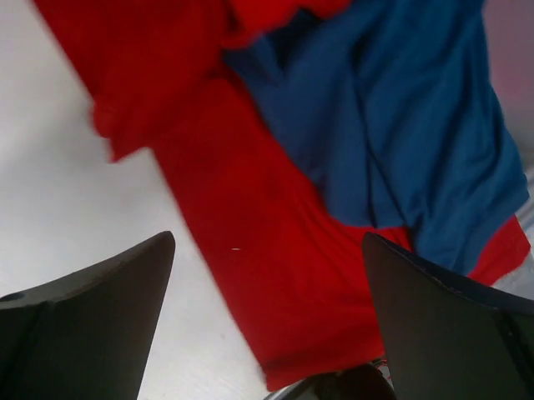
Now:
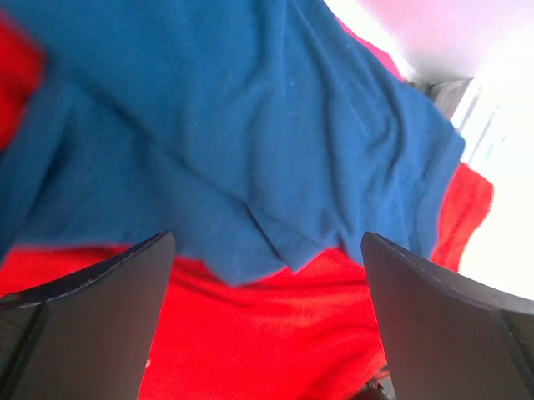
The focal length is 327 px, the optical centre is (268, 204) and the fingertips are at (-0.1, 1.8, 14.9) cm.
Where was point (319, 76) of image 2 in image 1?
[461, 92]
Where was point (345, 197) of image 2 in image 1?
[440, 186]
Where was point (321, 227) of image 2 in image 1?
[412, 203]
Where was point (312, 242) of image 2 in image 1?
[400, 212]
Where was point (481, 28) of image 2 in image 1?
out of view
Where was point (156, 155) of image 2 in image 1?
[347, 87]
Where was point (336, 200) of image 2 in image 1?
[430, 188]
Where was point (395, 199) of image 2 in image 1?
[465, 212]
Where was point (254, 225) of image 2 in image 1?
[367, 176]
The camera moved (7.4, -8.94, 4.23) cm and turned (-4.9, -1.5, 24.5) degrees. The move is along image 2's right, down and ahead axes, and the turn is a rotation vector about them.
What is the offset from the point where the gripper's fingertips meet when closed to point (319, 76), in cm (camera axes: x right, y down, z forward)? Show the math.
In image 1: (461, 92)
Lens distortion: small
Without the rotation = (461, 92) rotated by (4.9, 1.5, -24.5) degrees = (407, -19)
Parallax in y = -19 - 76 = -95 px
Pixels from centre = -19 - 204 = -223 px
Depth = (focal length * move down - pixels from centre * move ahead) / parallax = (327 * (-8.94) - (-223) * 4.23) / (-95) = (-2923.38 - (-943.29)) / (-95) = -1980.09 / (-95) = 20.8 cm
Right of the camera = (x - centre x) * depth / focal length = (319 - 268) * 20.8 / 327 = 3.2 cm
Down from the camera = (y - centre y) * depth / focal length = (76 - 204) * 20.8 / 327 = -8.1 cm
From the fingertips = (right, down, depth) - fingertips = (3.2, -8.1, 20.8) - (-0.1, 1.8, 14.9) = (3.3, -9.9, 5.9) cm
Would the fingertips close on that exact spot? no
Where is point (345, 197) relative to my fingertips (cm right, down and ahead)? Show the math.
In image 1: (440, 186)
Lens distortion: small
Without the rotation = (440, 186) rotated by (4.9, 1.5, -24.5) degrees = (424, 84)
Parallax in y = 84 - 197 = -113 px
Pixels from centre = 84 - 204 = -120 px
Depth = (focal length * move down - pixels from centre * move ahead) / parallax = (327 * (-8.94) - (-120) * 4.23) / (-113) = (-2923.38 - (-507.6)) / (-113) = -2415.78 / (-113) = 21.4 cm
Right of the camera = (x - centre x) * depth / focal length = (345 - 268) * 21.4 / 327 = 5.0 cm
Down from the camera = (y - centre y) * depth / focal length = (197 - 204) * 21.4 / 327 = -0.5 cm
From the fingertips = (right, down, depth) - fingertips = (5.0, -0.5, 21.4) - (-0.1, 1.8, 14.9) = (5.1, -2.3, 6.5) cm
Would the fingertips close on that exact spot? no
